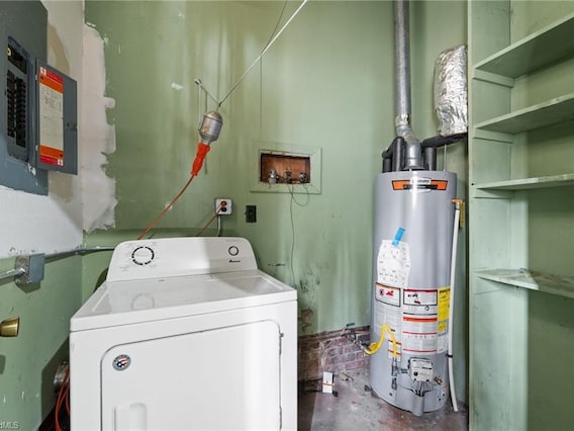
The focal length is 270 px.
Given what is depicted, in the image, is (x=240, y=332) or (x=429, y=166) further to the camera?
(x=429, y=166)

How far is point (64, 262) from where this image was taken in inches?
51.7

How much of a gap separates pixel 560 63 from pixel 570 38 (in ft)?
0.59

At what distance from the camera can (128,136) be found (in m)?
1.56

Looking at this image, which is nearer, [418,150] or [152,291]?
[152,291]

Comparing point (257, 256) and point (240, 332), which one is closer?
point (240, 332)

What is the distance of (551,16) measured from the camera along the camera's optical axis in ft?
4.04

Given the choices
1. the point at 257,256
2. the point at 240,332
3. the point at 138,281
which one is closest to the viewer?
the point at 240,332

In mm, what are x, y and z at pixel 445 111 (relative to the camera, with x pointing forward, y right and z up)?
(1600, 965, 629)

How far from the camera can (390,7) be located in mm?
2088

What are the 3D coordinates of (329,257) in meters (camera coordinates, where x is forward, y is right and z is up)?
(1.95, 0.32, -0.30)

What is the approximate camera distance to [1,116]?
929mm

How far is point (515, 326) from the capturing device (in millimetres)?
1369

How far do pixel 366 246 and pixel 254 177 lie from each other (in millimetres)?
991

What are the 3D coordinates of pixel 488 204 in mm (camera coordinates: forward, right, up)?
(1350, 1045, 55)

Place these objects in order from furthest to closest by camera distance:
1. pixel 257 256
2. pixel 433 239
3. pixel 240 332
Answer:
pixel 257 256 > pixel 433 239 > pixel 240 332

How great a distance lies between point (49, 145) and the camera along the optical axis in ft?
3.90

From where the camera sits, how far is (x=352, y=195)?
2.02m

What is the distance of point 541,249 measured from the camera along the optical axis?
50.7 inches

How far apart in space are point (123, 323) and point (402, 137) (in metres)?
1.71

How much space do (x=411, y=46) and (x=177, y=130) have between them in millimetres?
1820

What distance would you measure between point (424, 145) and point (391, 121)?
1.42 feet

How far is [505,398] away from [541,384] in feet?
0.59
